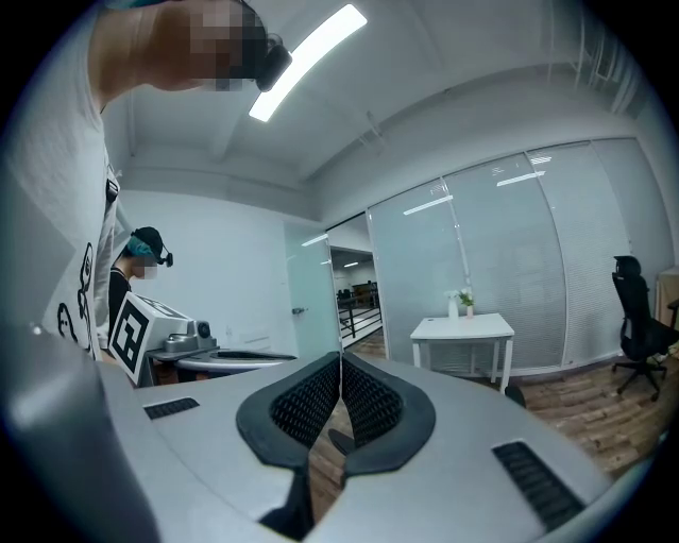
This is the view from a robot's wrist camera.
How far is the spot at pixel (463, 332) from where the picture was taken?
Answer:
around 1.01 m
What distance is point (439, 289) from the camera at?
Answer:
around 1.60 m
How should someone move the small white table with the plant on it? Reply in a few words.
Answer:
Take the plant off first.
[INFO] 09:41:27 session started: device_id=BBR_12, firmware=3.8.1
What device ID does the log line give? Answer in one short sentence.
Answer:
The device ID is BBR_12.
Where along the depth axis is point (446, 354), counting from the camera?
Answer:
around 1.49 m
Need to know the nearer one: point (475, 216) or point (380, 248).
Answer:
point (475, 216)
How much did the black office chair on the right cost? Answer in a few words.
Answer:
Can't tell from the photo.
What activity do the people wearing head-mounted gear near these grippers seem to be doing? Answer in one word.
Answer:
Demonstration
